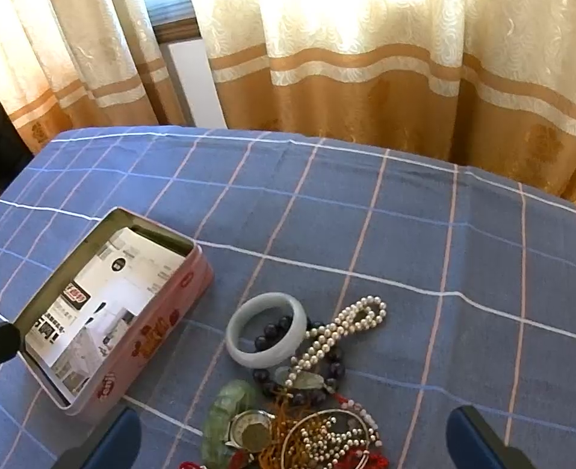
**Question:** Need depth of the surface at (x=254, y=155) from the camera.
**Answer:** 48.3 cm or so.

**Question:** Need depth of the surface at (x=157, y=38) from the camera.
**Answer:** 86.2 cm or so.

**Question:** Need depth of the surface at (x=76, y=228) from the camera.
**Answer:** 46.0 cm or so.

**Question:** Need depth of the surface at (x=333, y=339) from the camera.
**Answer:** 28.4 cm or so.

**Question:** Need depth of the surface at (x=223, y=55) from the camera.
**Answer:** 76.3 cm or so.

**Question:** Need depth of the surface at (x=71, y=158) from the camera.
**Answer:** 60.0 cm or so.

